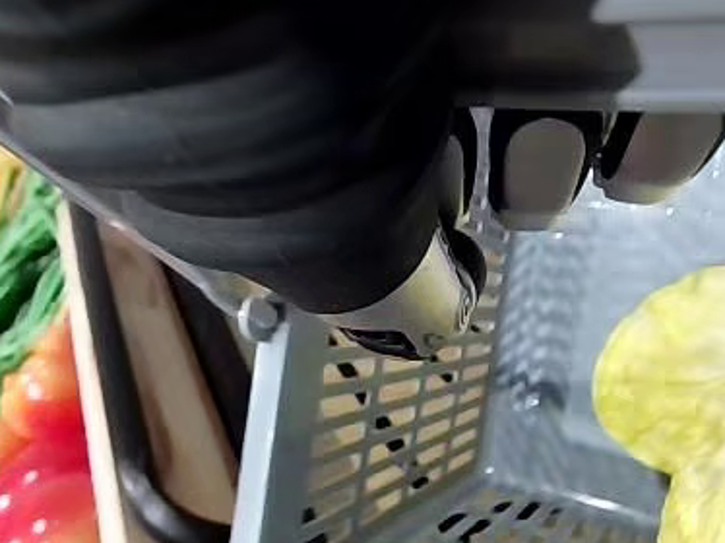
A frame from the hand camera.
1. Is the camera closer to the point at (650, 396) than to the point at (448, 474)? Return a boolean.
true
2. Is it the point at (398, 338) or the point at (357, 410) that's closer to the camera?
the point at (398, 338)
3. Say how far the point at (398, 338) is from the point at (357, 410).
about 6.4 inches
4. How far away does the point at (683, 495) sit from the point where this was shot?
about 9.9 inches
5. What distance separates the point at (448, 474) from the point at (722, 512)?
about 5.5 inches
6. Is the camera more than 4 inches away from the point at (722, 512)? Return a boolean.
true
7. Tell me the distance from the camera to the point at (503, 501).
about 12.4 inches
